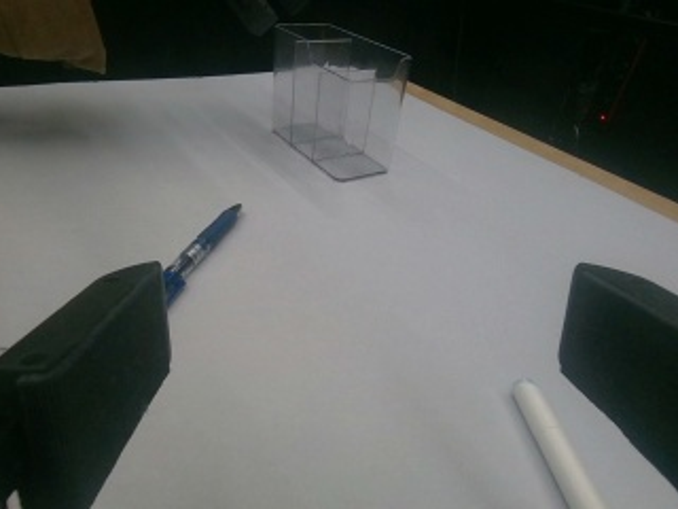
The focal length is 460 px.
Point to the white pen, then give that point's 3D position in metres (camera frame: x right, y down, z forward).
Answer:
(551, 440), at (0.092, 0.080, 0.203)

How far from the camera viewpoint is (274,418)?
0.202 m

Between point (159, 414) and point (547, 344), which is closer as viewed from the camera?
point (159, 414)

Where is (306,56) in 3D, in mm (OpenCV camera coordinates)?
(-28, -164, 379)

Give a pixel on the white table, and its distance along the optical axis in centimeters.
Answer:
(416, 264), 31.3 centimeters

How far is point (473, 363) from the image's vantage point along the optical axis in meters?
0.247

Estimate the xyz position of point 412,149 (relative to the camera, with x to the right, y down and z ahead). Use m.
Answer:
(0.074, -0.107, 0.475)

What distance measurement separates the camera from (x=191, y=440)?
188 millimetres

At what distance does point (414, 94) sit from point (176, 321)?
0.569 metres

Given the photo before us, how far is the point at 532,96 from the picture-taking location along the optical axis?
1.562 meters

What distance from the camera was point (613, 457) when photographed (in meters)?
0.212

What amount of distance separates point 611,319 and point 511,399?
16.6 cm

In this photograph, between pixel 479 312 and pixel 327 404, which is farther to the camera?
pixel 479 312

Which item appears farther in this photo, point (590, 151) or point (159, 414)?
point (590, 151)

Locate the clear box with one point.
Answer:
[342, 96]

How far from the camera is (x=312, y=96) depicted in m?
0.388

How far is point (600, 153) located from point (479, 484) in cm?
208.9

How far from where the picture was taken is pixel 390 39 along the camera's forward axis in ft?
4.421

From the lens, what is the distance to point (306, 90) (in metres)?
0.393

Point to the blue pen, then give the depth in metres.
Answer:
(204, 249), 0.284 metres

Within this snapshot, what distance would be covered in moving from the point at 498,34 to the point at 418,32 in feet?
1.089
